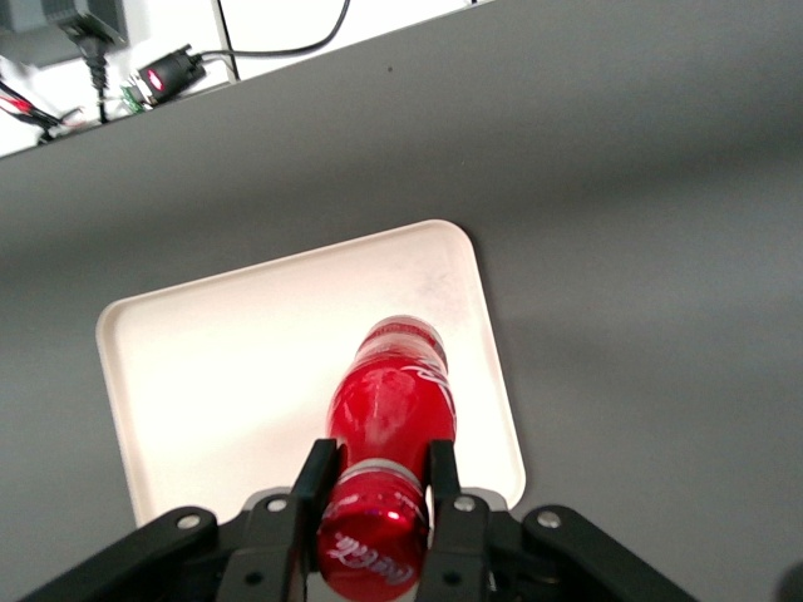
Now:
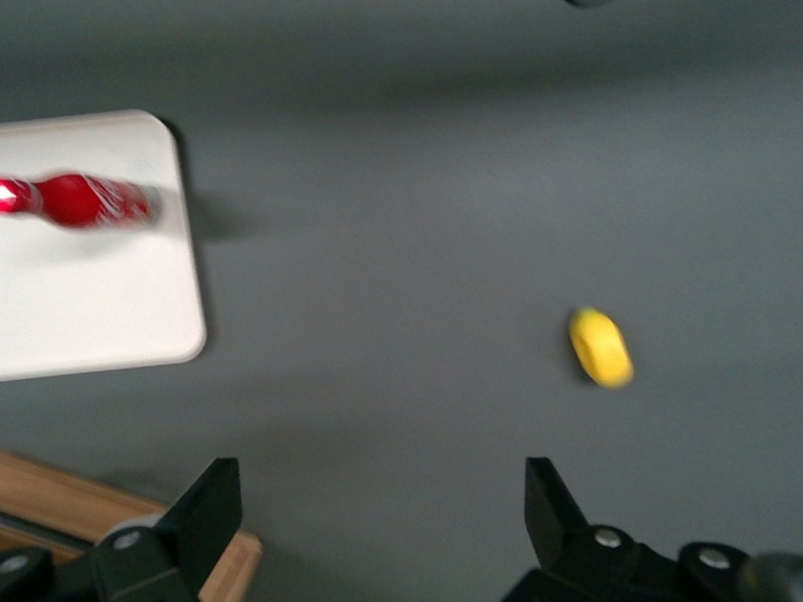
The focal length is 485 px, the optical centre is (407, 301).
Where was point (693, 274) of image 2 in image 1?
out of view
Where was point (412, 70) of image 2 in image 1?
[761, 126]
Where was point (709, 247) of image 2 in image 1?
out of view
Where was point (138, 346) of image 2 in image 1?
hidden
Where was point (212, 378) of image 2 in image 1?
hidden
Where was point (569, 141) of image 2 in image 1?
out of view
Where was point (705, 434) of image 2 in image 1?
out of view
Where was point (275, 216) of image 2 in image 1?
[601, 325]
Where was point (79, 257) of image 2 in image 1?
hidden
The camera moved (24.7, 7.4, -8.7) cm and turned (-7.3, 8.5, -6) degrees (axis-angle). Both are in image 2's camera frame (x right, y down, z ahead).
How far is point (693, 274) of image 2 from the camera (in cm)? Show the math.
Match in image 1: out of view, so can't triangulate
Estimated depth ~ 54.9 cm
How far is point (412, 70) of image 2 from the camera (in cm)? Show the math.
Match in image 1: (761, 126)
Lens distortion: small
Without the rotation = (761, 126) rotated by (7.3, -8.5, 6) degrees = (692, 107)
Parallax in x = 692 - 412 = 280 px
Pixels from centre = 692 - 407 = 285 px
Depth = (focal length * move right - pixels from centre * move ahead) / parallax = (485 * 24.7 - 285 * (-8.7)) / 280 = (11979.5 - (-2479.5)) / 280 = 14459 / 280 = 51.6 cm
